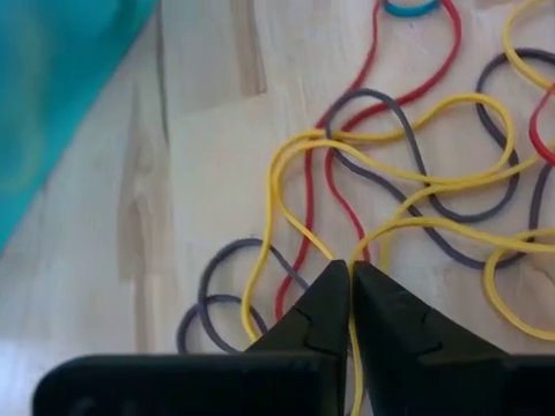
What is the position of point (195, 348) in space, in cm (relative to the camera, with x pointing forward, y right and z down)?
(12.6, -2.6, 4.6)

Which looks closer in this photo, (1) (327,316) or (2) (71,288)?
(1) (327,316)

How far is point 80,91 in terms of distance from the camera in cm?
16.5

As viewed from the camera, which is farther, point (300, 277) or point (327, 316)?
point (300, 277)

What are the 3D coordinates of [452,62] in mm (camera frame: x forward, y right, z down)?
(134, 65, -54)

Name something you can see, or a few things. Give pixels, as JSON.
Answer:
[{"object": "thin yellow rubber band", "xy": [297, 224]}]

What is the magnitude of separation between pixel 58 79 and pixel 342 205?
121 millimetres

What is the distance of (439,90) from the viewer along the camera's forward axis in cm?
13.2

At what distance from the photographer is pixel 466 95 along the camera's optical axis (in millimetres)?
125

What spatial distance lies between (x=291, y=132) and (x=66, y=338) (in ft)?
0.36

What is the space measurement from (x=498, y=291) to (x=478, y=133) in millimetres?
54

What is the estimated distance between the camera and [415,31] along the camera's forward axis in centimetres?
14.2

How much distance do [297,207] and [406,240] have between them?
39 mm

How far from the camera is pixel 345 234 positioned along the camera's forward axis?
124 mm

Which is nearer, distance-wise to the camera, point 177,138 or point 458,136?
point 458,136

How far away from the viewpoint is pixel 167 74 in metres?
0.17

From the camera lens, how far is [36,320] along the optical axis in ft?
0.47

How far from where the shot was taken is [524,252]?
0.11 m
